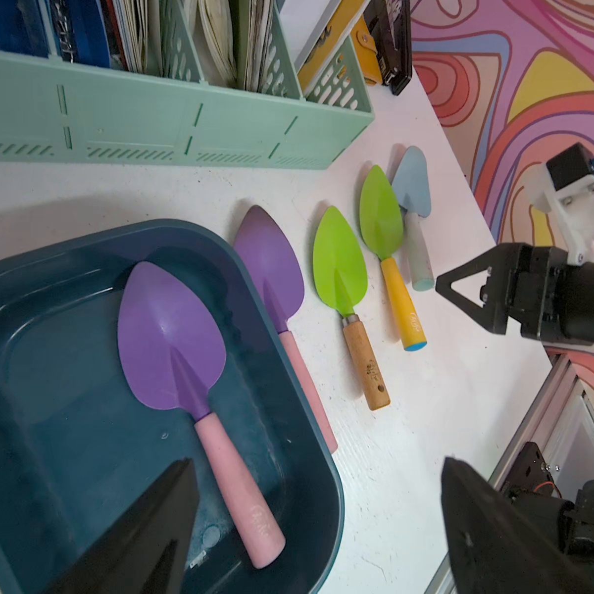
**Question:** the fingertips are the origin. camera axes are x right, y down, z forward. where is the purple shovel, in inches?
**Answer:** -4.3, -0.7, 6.1

